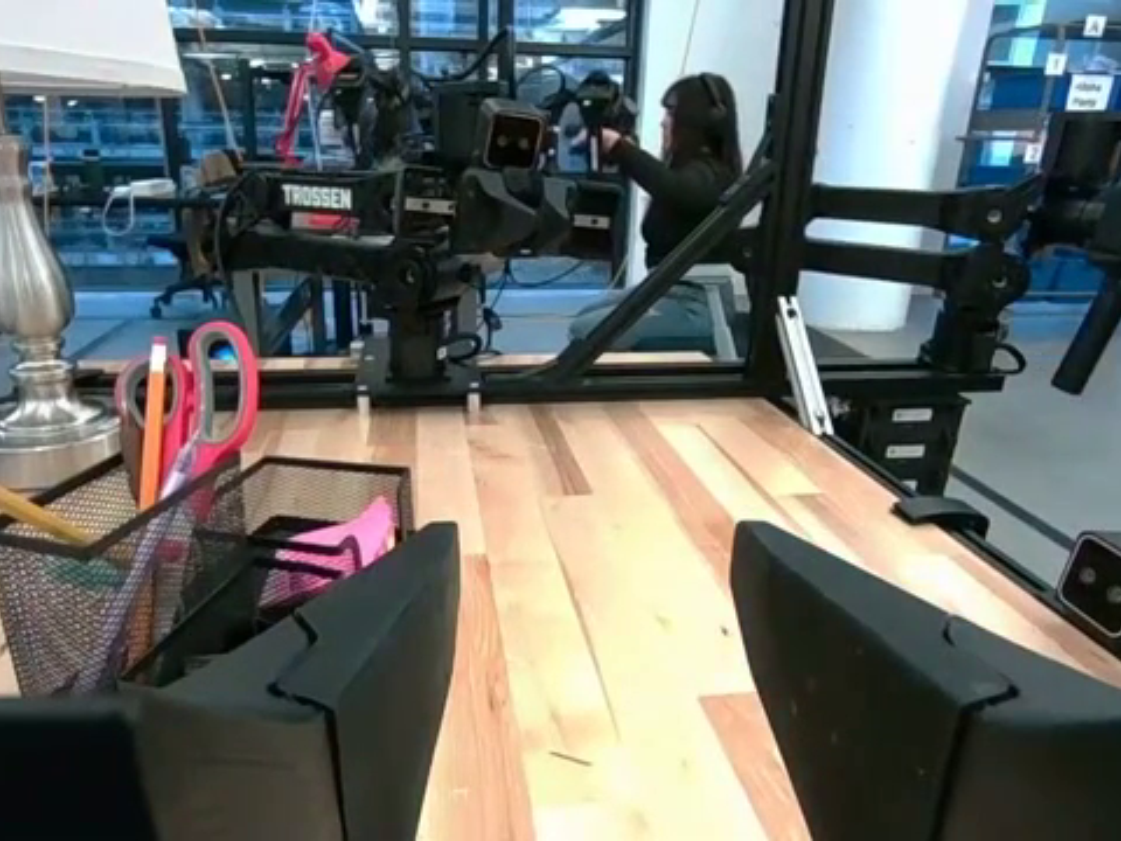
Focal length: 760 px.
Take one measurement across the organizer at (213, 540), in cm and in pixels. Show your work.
Actual size ≈ 22.7 cm
Opposite edges: (0, 608), (409, 499)
Size in pixels = sqrt((409 - 0)^2 + (608 - 499)^2) = 423 px
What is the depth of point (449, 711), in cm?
34.9
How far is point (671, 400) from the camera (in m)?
0.787
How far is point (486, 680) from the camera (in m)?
0.369
